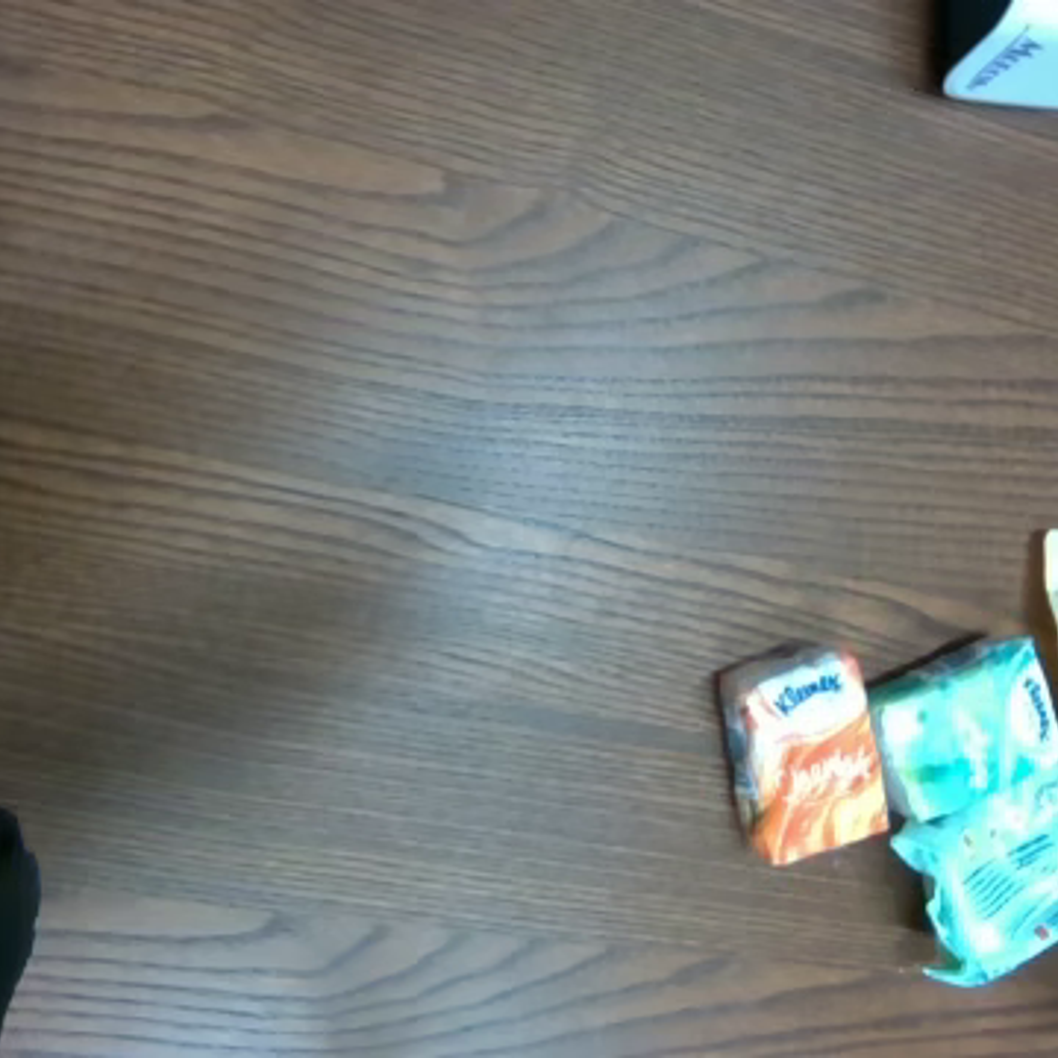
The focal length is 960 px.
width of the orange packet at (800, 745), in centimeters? About 5.5 cm.
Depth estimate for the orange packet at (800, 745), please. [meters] About 0.361 m from the camera.
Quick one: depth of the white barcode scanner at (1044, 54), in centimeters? 36.6 cm or so.
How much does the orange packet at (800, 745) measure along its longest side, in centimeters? around 7.8 cm
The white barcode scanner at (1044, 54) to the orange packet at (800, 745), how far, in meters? About 0.283 m.
